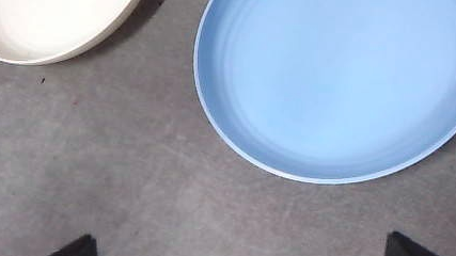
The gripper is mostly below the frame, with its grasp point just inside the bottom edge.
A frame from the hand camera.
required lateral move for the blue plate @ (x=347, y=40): right
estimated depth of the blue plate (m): 0.345
